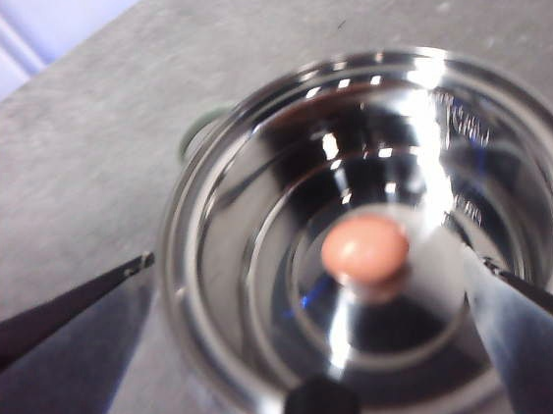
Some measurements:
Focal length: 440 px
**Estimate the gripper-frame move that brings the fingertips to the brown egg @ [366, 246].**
3.2 centimetres to the right, 6.4 centimetres down, 12.1 centimetres forward

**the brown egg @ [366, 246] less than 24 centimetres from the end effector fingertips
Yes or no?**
Yes

